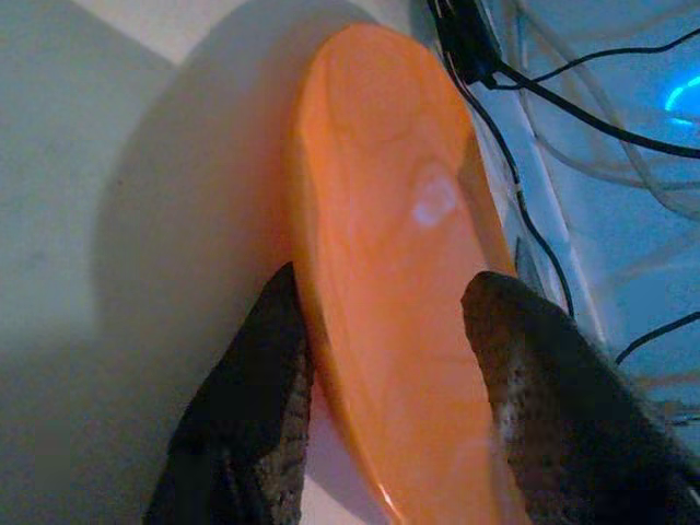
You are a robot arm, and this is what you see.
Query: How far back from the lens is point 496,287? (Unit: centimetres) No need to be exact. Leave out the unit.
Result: 9
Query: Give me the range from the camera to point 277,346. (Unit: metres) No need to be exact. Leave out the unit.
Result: 0.07
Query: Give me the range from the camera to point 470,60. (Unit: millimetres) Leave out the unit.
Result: 368
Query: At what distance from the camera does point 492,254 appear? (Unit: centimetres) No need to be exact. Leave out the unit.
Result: 24
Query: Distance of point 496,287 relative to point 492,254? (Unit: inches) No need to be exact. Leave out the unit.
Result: 6
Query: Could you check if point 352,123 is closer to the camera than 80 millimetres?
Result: no
